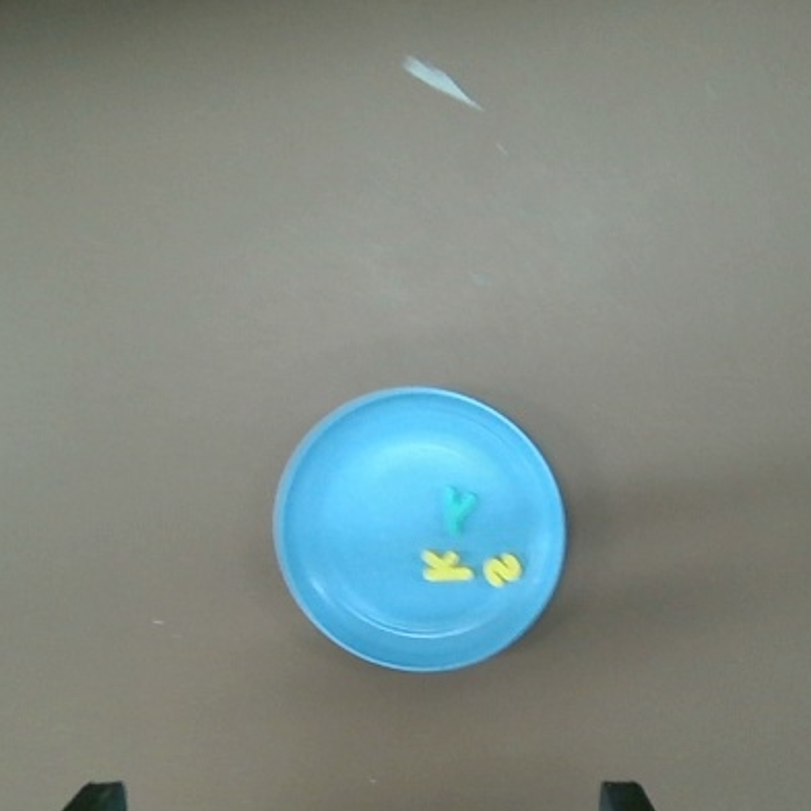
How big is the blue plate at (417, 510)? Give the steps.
Physical size ≈ 19.7 cm
Edges: (275, 530), (564, 530)
Size in the image = 564 - 275 = 289 px
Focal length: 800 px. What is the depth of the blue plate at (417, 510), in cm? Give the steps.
Depth = focal length · physical size / size in the image = 800 · 19.7 / 289 = 54.5 cm
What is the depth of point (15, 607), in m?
0.611
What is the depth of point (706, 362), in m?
0.531
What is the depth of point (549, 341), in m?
0.539
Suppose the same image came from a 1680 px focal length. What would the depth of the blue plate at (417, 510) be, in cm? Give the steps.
Depth = focal length · physical size / size in the image = 1680 · 19.7 / 289 = 114.5 cm
